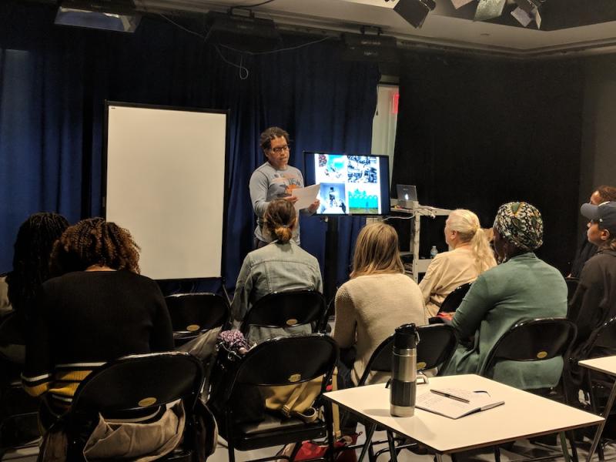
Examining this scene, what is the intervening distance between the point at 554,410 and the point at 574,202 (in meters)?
6.01

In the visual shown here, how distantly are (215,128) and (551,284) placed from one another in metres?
3.53

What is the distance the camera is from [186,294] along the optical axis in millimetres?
3381

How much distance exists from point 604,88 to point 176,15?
14.9ft

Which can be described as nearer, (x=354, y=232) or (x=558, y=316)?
(x=558, y=316)

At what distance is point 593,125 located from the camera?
746 cm

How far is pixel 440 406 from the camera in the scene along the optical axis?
2031 millimetres

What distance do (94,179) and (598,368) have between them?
14.5 feet

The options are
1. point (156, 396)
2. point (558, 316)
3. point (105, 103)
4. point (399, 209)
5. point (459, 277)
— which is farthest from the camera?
point (399, 209)

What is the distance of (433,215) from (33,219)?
419 cm

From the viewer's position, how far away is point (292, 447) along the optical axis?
2994mm

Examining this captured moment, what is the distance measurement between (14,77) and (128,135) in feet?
3.38

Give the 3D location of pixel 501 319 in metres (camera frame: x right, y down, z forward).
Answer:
(0.85, 0.39, 2.99)

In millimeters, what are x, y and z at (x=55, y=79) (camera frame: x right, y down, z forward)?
(-2086, -1248, 5637)

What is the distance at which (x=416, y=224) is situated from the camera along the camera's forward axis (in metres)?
6.45

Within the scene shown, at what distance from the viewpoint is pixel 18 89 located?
18.1 feet

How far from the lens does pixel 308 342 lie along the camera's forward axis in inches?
98.8

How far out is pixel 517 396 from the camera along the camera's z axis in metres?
2.18

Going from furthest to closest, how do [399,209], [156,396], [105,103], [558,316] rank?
[399,209] → [105,103] → [558,316] → [156,396]

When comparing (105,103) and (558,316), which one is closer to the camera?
(558,316)

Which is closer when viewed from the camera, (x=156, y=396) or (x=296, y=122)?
(x=156, y=396)

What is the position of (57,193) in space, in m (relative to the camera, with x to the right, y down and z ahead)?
(-2.11, -0.31, 5.75)

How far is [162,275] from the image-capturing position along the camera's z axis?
5.73m
